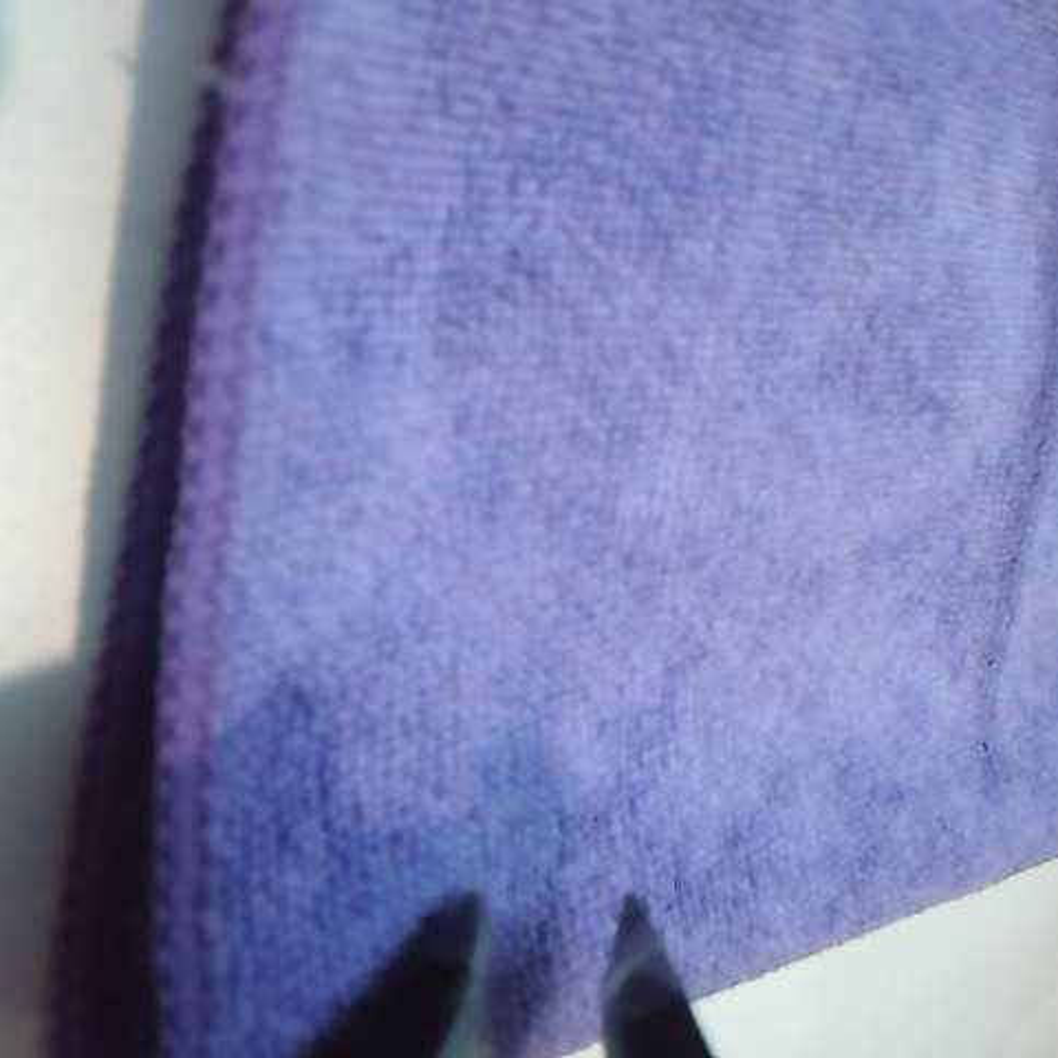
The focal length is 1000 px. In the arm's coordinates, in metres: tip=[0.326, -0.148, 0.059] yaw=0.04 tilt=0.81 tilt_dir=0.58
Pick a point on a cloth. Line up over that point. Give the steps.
Cloth: pixel (732, 450)
Spot straight below the gripper: (434, 851)
Offset right in the picture ≈ 0.045 m
Offset up in the picture ≈ 0.044 m
Picture right, in the arm's axes = (cos(yaw), sin(yaw)) = (cos(0.04), sin(0.04)) = (0.999, 0.040)
Picture up, in the arm's axes = (-sin(yaw), cos(yaw)) = (-0.040, 0.999)
Move = offset right · picture right + offset up · picture up = 0.045 · (0.999, 0.040) + 0.044 · (-0.040, 0.999) = (0.043, 0.046) m
Goal = tip + move = (0.326, -0.148) + (0.043, 0.046) = (0.369, -0.102) m
Length of the move = √(0.043² + 0.046²) = 0.063 m
Already lined up (within 0.02 m)? 0.063 ≥ 0.02, so no
